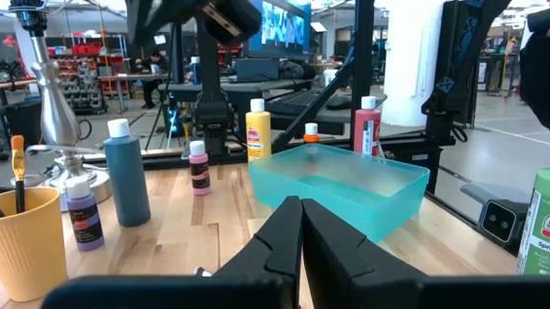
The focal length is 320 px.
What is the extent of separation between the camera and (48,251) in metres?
0.341

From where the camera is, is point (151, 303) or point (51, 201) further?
point (51, 201)

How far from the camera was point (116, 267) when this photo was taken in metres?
0.404

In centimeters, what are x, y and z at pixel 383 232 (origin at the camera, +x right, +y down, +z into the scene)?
(14.7, 10.7, 42.9)

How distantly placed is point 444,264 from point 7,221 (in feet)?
1.586

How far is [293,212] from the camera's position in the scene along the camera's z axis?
3.60 inches

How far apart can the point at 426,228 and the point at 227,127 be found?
48.4cm

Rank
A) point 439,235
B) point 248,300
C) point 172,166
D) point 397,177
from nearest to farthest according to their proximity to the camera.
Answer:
point 248,300 < point 439,235 < point 397,177 < point 172,166

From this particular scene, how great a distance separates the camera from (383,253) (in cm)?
6.7

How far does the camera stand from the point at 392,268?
6.1cm

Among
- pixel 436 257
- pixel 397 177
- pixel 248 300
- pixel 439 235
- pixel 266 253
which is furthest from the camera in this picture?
pixel 397 177

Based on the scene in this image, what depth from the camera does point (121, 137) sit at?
0.467 meters

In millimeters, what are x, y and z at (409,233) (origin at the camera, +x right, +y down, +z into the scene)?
(191, 113, 447)

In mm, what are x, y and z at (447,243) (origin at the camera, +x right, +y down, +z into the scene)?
(234, 121, 426)

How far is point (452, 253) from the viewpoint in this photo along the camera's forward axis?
404 mm

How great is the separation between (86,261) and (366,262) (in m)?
0.460

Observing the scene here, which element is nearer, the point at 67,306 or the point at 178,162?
the point at 67,306

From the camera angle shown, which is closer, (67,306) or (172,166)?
(67,306)

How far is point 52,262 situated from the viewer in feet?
1.150

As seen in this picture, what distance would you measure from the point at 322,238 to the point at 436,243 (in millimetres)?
416

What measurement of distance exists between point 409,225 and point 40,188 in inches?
19.15

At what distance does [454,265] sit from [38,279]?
0.481 metres

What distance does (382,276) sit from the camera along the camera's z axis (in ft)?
0.189
